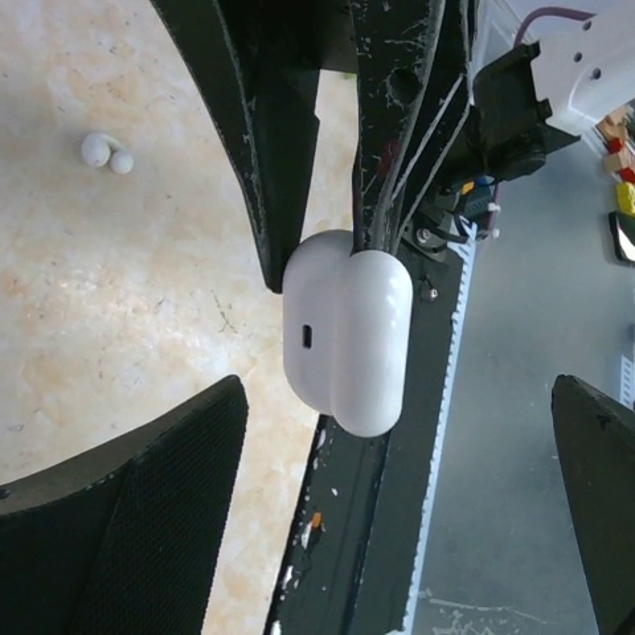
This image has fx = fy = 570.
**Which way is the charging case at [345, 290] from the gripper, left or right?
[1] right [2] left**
[2] left

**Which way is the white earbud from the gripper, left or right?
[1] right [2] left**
[2] left

